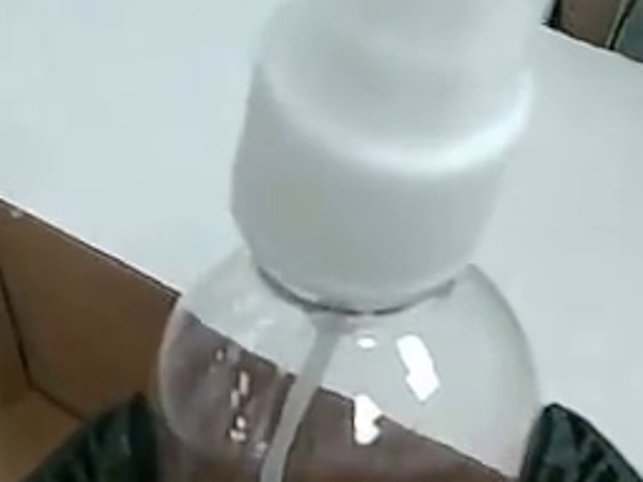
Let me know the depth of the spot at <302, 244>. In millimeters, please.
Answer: approximately 106 millimeters
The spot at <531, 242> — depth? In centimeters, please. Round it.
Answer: approximately 28 centimeters
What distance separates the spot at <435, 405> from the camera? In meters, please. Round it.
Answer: approximately 0.12 meters
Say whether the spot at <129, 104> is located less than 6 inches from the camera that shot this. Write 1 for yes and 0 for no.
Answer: 0
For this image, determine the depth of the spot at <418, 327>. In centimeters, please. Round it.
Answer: approximately 11 centimeters
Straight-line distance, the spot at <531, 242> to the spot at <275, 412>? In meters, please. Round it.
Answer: approximately 0.17 meters
